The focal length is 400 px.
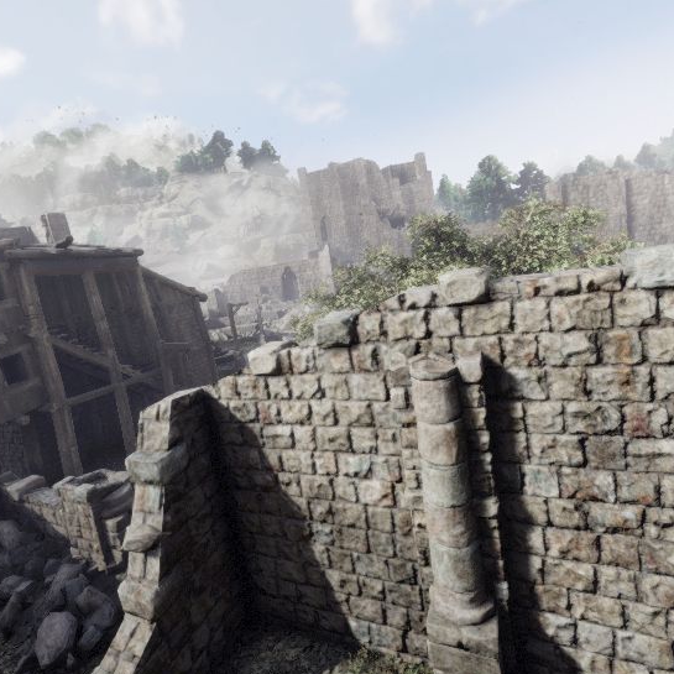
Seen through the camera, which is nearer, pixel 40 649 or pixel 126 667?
pixel 126 667

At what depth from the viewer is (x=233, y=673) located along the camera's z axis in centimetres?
781

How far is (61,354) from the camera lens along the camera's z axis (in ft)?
54.2

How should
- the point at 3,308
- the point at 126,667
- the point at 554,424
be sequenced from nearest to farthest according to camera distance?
the point at 554,424
the point at 126,667
the point at 3,308

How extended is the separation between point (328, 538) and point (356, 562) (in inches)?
25.1

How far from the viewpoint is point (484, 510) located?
581cm

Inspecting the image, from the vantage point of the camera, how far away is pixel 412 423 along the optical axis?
5990mm

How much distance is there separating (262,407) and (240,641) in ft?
16.5

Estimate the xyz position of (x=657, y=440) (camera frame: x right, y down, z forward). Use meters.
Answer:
(4.01, 1.29, 5.01)

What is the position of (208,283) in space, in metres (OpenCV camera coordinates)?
(-24.19, -10.18, 74.08)

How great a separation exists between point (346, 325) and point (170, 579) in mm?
5258

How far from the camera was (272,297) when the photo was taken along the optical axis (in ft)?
152

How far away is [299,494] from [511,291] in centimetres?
519

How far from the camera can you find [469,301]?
5.45 m

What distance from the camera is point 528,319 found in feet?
17.3

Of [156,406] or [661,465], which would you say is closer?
[661,465]

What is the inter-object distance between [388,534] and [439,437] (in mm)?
2523

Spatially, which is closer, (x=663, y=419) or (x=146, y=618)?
(x=663, y=419)

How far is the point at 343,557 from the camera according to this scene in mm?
7501

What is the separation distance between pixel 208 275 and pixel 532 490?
8046cm

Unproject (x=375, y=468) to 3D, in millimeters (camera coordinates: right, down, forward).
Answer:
(642, 2178, 6780)

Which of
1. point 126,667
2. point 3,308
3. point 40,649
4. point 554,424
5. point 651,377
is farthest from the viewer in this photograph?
point 3,308

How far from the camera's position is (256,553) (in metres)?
8.40
